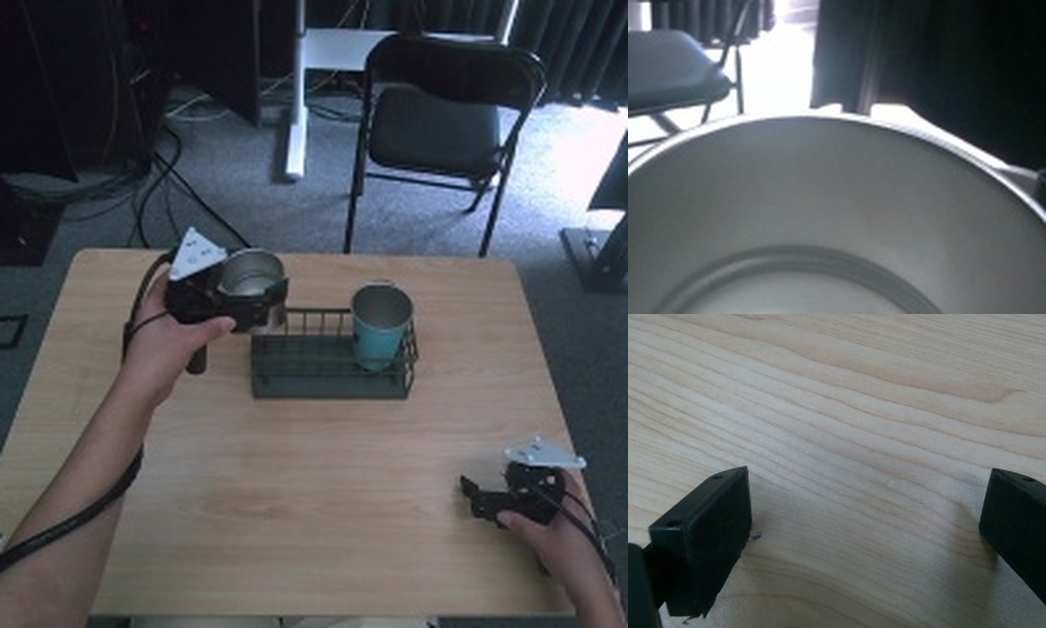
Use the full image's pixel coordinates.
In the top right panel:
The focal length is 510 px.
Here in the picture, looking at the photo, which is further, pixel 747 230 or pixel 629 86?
pixel 629 86

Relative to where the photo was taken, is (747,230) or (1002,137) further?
(1002,137)

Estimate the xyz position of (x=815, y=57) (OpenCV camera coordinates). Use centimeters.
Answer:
(-7.5, -32.5, 171.0)

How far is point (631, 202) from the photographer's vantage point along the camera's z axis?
3.05 inches

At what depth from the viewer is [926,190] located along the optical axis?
0.316 feet

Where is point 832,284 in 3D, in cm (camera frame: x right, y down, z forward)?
(-0.1, 2.8, 11.3)

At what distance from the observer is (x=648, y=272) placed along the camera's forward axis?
3.35 inches

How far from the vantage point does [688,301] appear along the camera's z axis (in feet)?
0.318

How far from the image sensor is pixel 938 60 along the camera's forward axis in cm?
161.1

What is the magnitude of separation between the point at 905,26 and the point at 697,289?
1.542 meters

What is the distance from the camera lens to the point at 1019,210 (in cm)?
8.6

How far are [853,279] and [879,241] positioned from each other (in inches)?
0.51

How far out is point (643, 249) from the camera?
8.3cm

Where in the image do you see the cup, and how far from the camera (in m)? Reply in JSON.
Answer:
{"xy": [834, 289], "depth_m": 0.113}

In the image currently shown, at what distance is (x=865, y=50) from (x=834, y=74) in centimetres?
16.2

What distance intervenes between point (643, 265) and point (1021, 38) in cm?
144.5

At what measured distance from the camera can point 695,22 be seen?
218.3 centimetres

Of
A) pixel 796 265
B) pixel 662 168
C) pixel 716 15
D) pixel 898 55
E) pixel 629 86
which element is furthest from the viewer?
pixel 716 15
